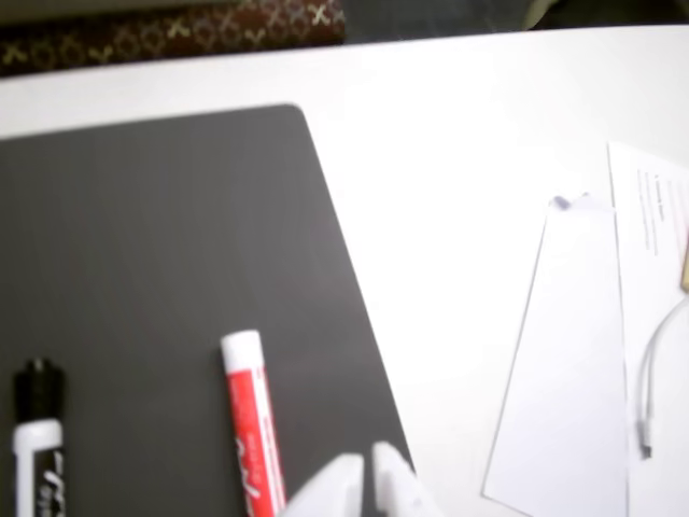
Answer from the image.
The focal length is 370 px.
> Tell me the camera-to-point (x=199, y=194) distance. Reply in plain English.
I'd estimate 223 mm.
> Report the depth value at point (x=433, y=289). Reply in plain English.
I'd estimate 219 mm.
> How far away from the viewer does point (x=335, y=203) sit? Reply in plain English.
Around 228 mm.
